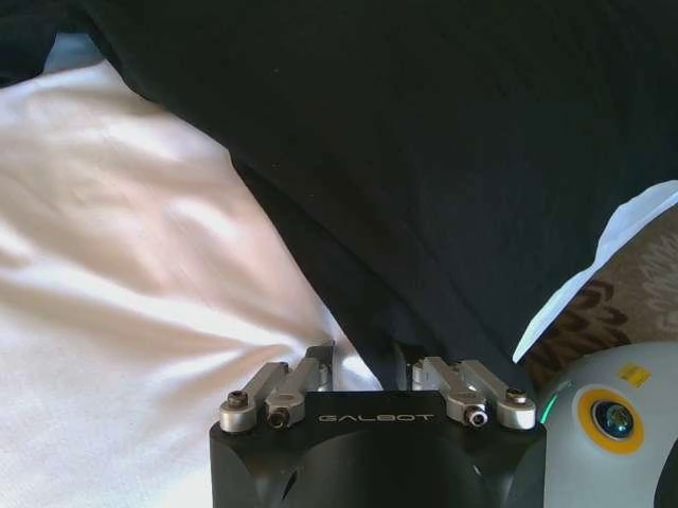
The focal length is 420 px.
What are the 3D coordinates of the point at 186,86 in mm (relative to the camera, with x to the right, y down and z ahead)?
(-98, -110, 263)

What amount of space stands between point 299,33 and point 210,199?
15.6 centimetres

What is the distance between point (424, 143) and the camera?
0.907 feet

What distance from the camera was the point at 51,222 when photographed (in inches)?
8.48

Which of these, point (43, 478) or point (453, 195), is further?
point (453, 195)

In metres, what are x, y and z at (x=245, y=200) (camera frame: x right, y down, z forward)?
(-0.053, -0.032, 0.230)

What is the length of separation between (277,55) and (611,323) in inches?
35.59

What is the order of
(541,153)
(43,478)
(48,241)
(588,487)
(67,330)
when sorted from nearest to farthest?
(43,478)
(67,330)
(48,241)
(541,153)
(588,487)

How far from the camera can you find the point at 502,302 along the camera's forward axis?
0.309m

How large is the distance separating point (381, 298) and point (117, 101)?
0.710 feet

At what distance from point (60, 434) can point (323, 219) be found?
153 mm

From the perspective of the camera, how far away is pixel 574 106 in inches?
13.44

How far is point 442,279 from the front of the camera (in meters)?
0.250

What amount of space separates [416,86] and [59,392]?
0.902 feet

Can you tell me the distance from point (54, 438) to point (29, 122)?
198 mm

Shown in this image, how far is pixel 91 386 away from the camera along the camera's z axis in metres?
0.177

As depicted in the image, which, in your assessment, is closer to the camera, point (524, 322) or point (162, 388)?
point (162, 388)

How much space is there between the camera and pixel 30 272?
20.0cm

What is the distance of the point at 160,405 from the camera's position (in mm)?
179

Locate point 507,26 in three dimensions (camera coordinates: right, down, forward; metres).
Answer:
(0.137, -0.192, 0.343)

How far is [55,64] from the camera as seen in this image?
287 millimetres

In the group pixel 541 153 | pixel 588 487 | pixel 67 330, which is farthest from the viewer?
pixel 588 487
